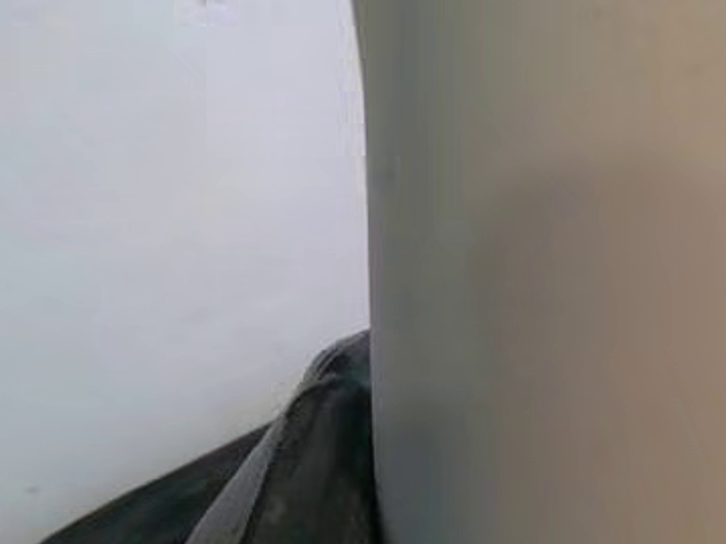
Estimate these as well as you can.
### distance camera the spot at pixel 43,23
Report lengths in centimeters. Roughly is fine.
50cm

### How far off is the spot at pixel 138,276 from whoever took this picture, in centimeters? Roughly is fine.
55cm

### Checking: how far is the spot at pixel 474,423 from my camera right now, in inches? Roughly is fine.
2in

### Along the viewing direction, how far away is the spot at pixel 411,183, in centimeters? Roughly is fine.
6cm

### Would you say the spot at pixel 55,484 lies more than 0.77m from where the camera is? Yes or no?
no

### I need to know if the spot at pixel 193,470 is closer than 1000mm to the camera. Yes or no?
yes

